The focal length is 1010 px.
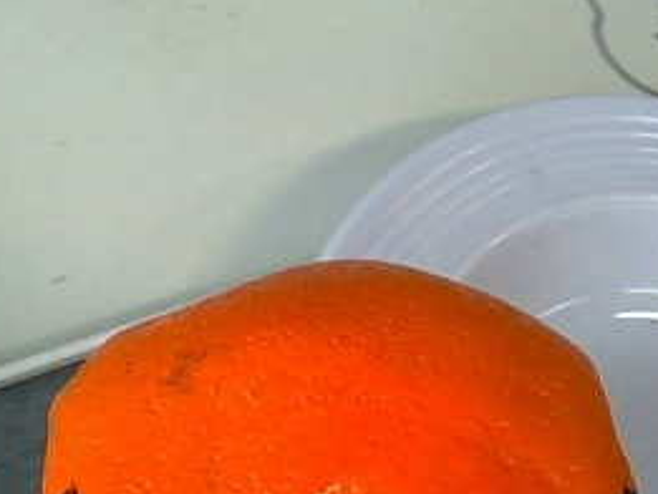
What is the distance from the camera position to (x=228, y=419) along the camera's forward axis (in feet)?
0.293

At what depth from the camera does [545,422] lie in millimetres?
92

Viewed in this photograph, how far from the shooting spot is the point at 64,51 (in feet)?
0.878

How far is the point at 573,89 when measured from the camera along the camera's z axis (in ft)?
1.006

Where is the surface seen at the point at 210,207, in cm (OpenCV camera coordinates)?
(-3.0, -1.0, 25.4)

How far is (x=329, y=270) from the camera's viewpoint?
0.103m

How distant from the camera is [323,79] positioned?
0.934ft

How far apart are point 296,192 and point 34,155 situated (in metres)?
0.067

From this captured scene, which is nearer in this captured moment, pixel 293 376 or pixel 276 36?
pixel 293 376

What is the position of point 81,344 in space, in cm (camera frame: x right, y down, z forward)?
(-5.4, 2.1, 21.7)

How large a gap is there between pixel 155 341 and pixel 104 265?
14.5 cm

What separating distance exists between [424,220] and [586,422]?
14.0 cm

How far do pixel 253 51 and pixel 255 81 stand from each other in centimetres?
1.1

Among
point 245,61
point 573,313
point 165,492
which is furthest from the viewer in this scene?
point 245,61

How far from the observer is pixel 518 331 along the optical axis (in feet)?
0.327

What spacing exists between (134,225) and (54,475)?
6.17 inches

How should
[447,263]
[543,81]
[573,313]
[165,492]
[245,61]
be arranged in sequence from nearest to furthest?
[165,492]
[447,263]
[573,313]
[245,61]
[543,81]

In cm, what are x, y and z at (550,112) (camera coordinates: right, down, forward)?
(5.4, -3.3, 25.6)

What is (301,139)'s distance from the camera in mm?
272

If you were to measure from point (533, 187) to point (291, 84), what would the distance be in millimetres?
75

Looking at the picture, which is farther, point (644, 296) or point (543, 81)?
point (543, 81)

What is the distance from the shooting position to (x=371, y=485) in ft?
0.285

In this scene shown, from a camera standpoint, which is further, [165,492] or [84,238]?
[84,238]
